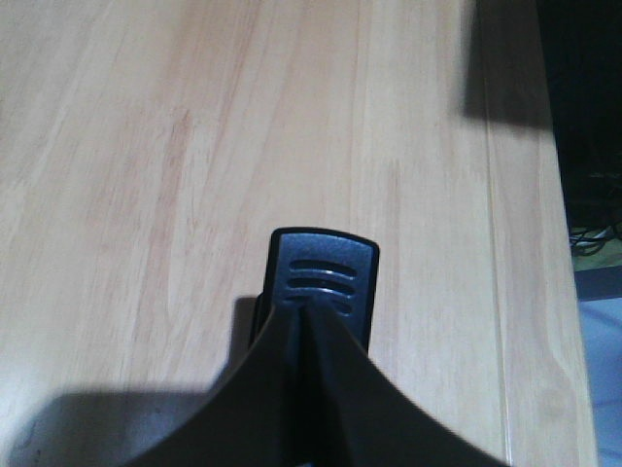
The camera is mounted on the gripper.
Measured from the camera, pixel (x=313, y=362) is 3.6 inches away.
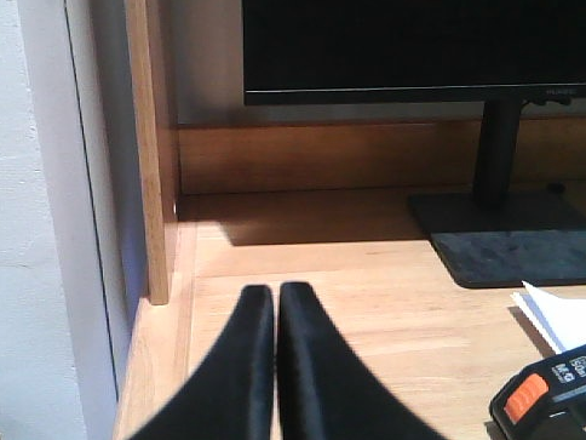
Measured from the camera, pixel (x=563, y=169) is 28.9 inches away.
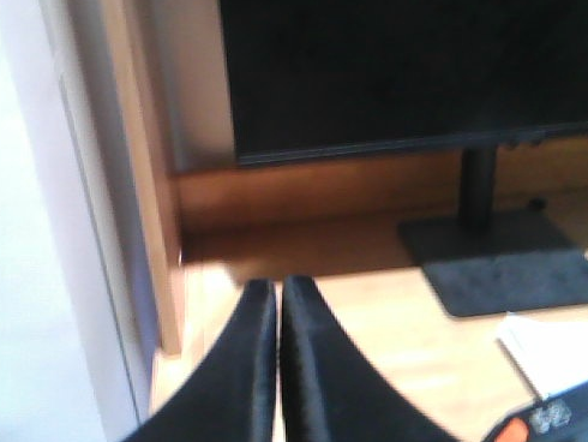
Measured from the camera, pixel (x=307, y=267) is 25.9 inches away.
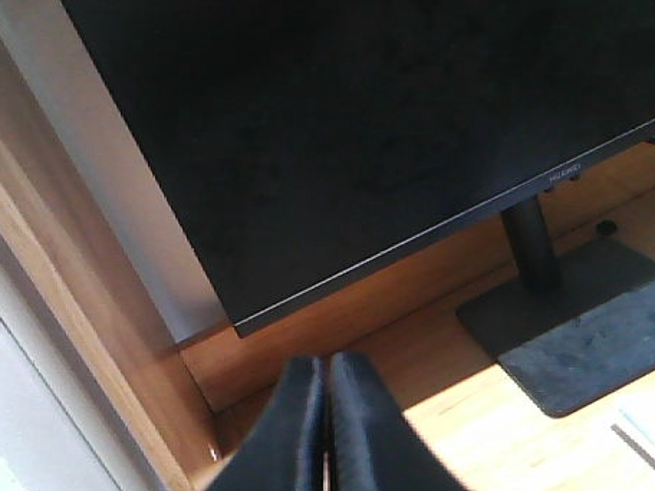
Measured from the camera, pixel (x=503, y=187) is 20.1 inches away.
